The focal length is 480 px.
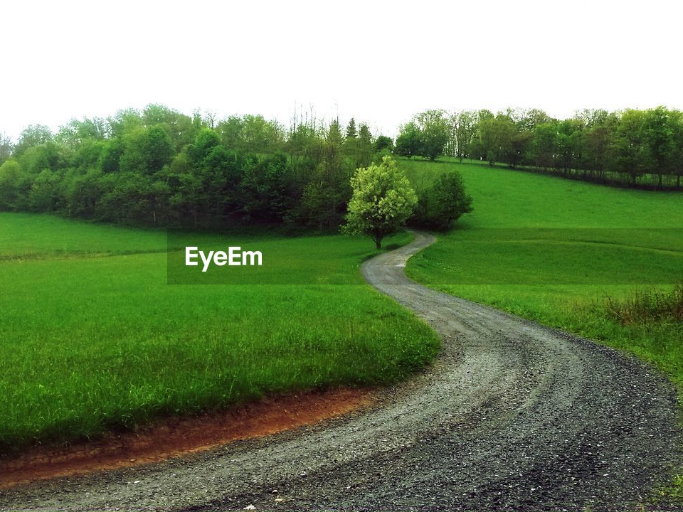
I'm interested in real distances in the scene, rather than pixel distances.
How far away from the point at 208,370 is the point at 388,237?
54.5 m

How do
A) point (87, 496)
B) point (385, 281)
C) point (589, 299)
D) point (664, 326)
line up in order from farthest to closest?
point (385, 281) → point (589, 299) → point (664, 326) → point (87, 496)

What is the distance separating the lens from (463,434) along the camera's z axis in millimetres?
7930

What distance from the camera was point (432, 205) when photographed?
6862cm

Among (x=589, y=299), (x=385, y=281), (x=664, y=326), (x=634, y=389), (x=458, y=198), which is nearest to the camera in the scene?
(x=634, y=389)

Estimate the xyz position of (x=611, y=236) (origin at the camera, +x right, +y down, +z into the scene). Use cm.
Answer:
(3192, -233, 5948)

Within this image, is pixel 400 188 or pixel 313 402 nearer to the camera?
pixel 313 402

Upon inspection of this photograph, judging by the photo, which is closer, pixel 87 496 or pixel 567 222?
pixel 87 496

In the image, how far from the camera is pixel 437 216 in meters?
68.2

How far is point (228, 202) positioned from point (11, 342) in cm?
6639

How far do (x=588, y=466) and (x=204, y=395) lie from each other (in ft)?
20.0

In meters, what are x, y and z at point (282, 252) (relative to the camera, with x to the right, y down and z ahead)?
(-6.98, -0.46, 55.15)

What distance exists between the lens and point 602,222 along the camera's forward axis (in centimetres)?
7218

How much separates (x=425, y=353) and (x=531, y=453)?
18.9 feet

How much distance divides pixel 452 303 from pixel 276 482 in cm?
1888

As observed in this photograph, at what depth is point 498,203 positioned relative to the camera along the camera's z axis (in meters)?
81.8

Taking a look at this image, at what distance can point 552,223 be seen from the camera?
7115cm

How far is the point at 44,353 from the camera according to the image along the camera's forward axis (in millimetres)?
11556

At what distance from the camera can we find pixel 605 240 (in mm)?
56867

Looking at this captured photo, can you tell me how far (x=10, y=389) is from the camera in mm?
8504

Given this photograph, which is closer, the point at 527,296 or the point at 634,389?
the point at 634,389

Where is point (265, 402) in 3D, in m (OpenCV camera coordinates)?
(-1.46, 2.80, 9.06)

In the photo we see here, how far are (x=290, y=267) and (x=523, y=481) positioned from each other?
34.5 meters
